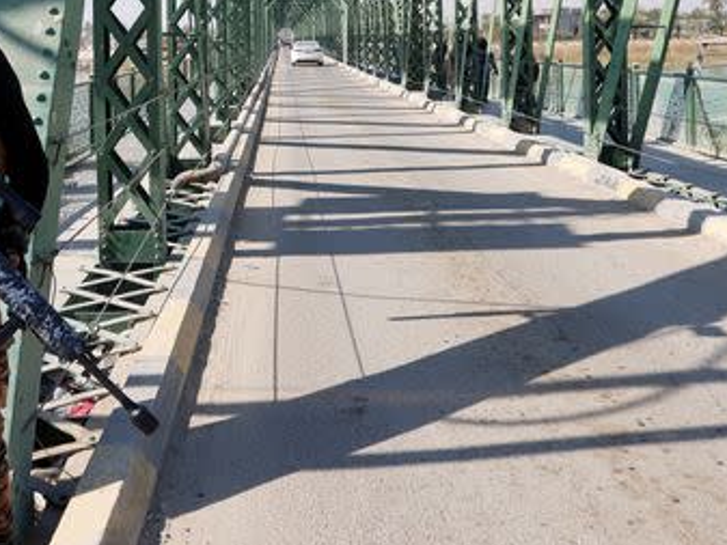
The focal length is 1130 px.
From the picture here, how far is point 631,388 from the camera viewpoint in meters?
5.83

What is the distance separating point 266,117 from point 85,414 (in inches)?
947

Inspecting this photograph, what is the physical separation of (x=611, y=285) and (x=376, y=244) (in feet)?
9.08

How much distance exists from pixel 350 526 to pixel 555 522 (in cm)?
77

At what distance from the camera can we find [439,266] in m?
9.24

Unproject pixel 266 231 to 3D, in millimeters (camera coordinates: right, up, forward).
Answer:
(-923, 412, 11305)

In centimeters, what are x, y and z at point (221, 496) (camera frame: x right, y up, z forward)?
(-56, -90, 485)

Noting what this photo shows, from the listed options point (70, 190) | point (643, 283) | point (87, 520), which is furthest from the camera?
point (70, 190)

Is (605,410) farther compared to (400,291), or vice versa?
(400,291)

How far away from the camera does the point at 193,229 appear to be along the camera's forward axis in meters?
10.9

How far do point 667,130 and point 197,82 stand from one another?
950 cm

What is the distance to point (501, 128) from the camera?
2002cm

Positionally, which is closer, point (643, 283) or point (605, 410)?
point (605, 410)

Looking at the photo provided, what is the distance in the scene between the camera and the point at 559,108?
85.2ft

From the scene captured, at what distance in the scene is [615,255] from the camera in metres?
9.26

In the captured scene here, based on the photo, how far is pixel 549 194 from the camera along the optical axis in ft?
42.4

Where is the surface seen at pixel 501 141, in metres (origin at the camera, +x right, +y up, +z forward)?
(2.30, 2.19, 18.70)

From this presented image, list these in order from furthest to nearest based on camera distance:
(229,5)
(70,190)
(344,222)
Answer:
(229,5)
(70,190)
(344,222)

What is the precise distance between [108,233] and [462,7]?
17.7 meters

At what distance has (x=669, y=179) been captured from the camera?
12848 mm

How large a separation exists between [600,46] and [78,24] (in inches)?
411

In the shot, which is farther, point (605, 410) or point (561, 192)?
point (561, 192)

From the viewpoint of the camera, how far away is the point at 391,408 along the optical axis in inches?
229
